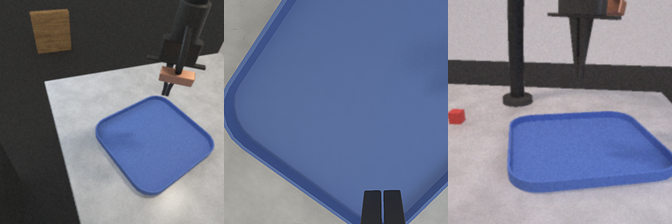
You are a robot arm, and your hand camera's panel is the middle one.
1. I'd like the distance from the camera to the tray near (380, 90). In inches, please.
10 inches
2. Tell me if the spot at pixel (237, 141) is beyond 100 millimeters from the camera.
Yes
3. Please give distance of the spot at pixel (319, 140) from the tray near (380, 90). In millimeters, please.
98 millimeters
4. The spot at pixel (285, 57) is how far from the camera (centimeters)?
26 centimeters
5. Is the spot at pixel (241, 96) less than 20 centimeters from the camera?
No
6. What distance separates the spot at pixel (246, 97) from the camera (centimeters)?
28 centimeters
